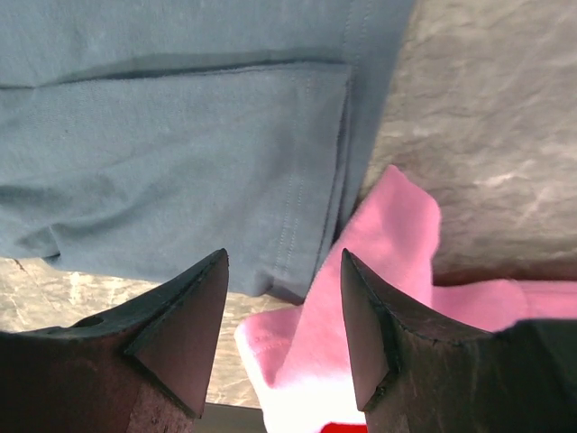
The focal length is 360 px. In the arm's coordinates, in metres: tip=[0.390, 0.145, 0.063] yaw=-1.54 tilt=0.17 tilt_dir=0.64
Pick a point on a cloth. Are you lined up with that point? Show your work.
Cloth: at (293, 351)
Where the gripper would land: (295, 187)
Gap right in the picture ≈ 0.005 m
Gap up in the picture ≈ -0.056 m
Picture right, in the arm's axes = (cos(yaw), sin(yaw)) = (cos(-1.54), sin(-1.54)) = (0.031, -1.000)
Picture up, in the arm's axes = (-sin(yaw), cos(yaw)) = (1.000, 0.031)
Move = gap right × picture right + gap up × picture up = 0.005 × (0.031, -1.000) + (-0.056) × (1.000, 0.031) = (-0.056, -0.007) m
Goal = tip + move = (0.390, 0.145) + (-0.056, -0.007) = (0.334, 0.138) m
Distance to move = √((-0.056)² + (-0.007)²) = 0.056 m
Lined up (within 0.02 m)? 0.056 ≥ 0.02, so no
